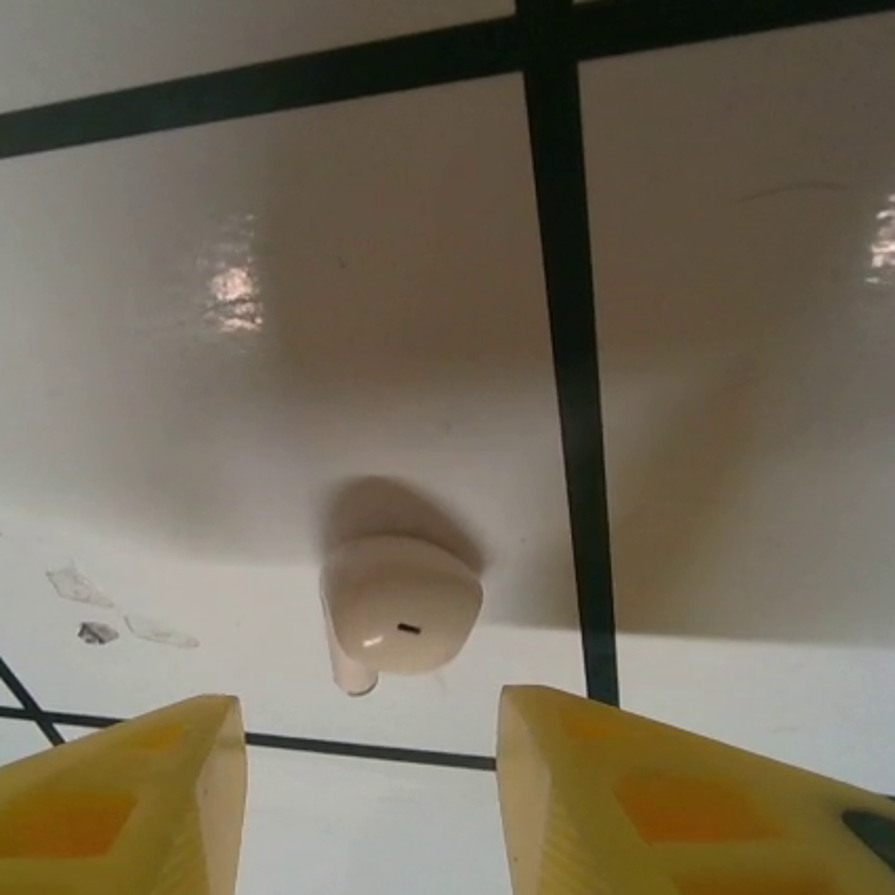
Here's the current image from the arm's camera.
Question: If the photo were read like a map with north at the top, which of the earbud located at (400, 597) or the tile located at (133, 366) would be further north?
A) the tile B) the earbud
Answer: A

Question: Which vertical line of a 3x3 composition grid lies closer to the tile located at (133, 366): left or right?
A) left B) right
Answer: A

Question: If x increases rightward in the image, is the image x of the earbud located at (400, 597) minus the image x of the tile located at (133, 366) positive or negative?
A) positive B) negative
Answer: A

Question: If you slide a sheet of paper down over the printed photo from its top edge, which of the earbud located at (400, 597) or the tile located at (133, 366) gets hidden first?
A) the earbud B) the tile
Answer: B

